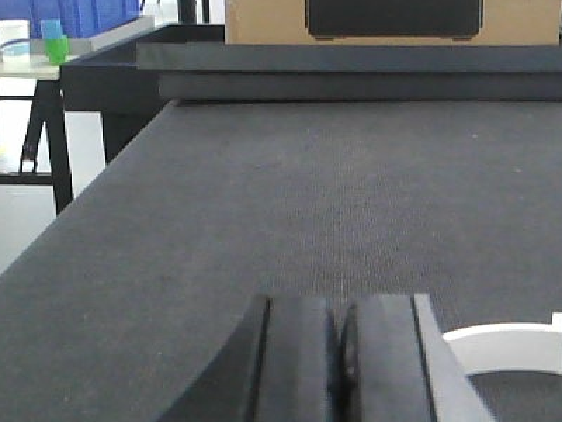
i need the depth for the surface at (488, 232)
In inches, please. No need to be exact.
roughly 22 inches

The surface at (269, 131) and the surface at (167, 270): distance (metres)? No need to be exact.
roughly 0.34 metres

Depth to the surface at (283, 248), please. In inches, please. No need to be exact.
roughly 21 inches

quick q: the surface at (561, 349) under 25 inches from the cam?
yes

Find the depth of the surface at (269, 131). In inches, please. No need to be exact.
roughly 32 inches

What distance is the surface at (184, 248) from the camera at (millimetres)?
roughly 548 millimetres

